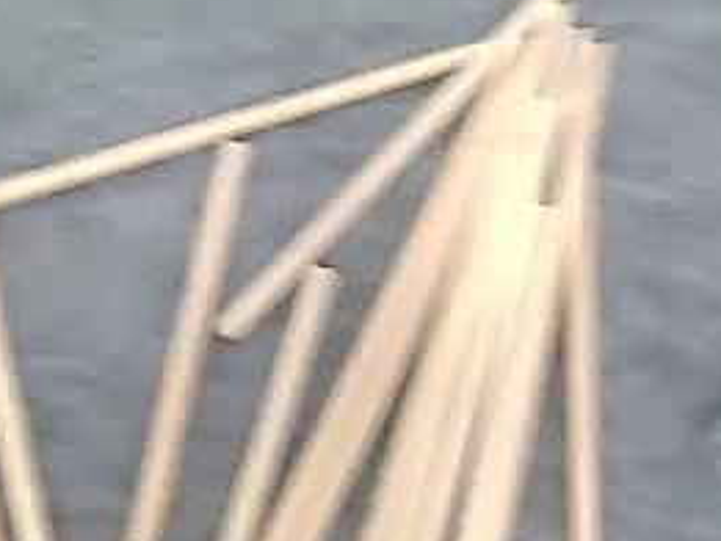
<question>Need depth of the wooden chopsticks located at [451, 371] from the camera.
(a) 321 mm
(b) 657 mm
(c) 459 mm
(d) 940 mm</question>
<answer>(a) 321 mm</answer>
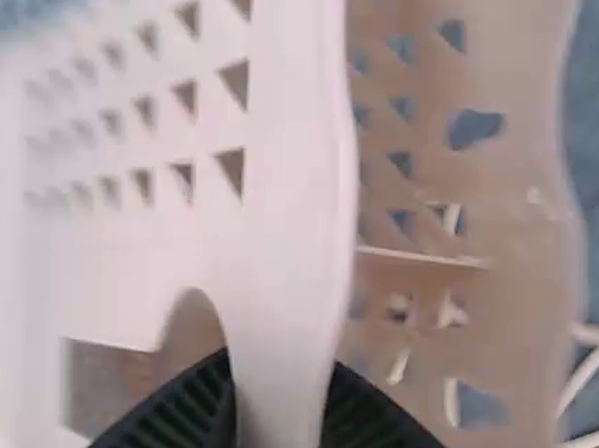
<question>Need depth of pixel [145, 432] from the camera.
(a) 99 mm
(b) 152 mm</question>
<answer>(a) 99 mm</answer>
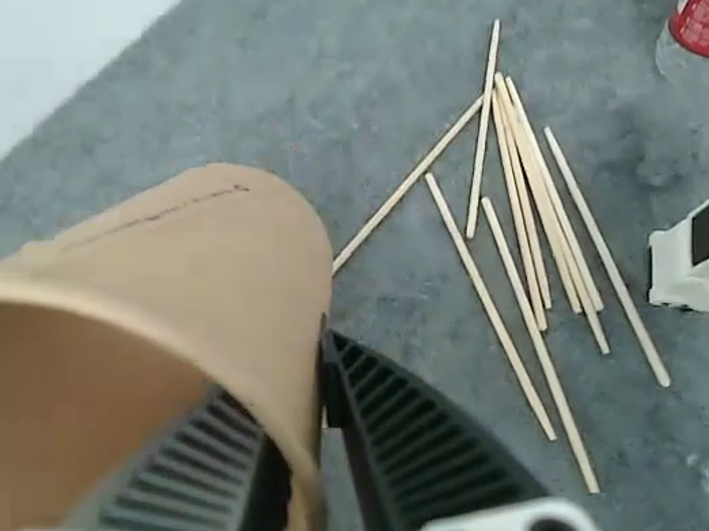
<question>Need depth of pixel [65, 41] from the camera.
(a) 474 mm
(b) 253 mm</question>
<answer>(a) 474 mm</answer>
